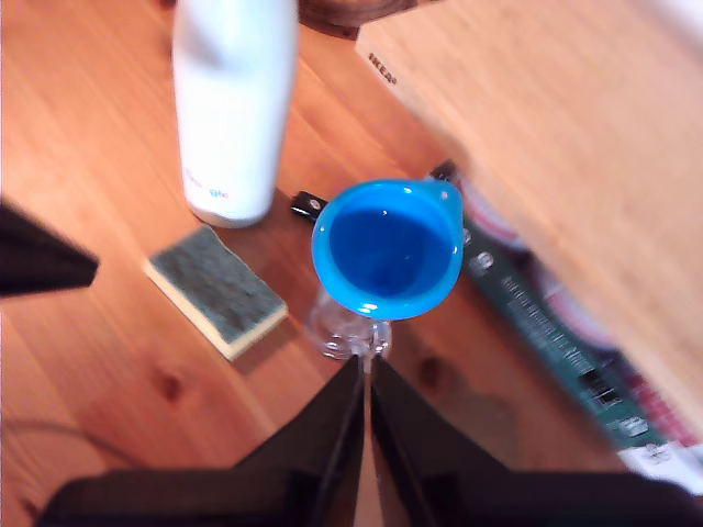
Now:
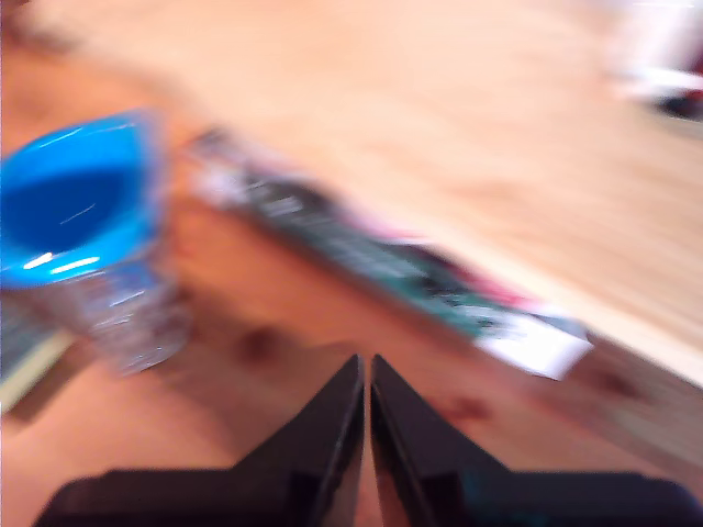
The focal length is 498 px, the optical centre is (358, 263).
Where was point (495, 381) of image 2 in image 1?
hidden
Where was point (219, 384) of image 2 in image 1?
hidden
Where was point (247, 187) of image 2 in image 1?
hidden
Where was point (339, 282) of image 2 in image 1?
[506, 340]
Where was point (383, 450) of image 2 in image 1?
on the gripper
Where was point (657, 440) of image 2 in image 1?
out of view
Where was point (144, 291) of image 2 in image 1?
hidden
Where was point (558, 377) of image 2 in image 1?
hidden
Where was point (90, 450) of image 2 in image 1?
[288, 416]
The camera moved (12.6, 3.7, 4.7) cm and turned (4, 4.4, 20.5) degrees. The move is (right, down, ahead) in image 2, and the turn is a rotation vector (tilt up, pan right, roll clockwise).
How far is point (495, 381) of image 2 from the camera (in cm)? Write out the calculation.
Match in image 1: hidden, so can't triangulate
Depth ≈ 34.5 cm
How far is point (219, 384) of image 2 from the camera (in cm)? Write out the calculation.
Match in image 1: hidden, so can't triangulate
Depth ≈ 32.3 cm
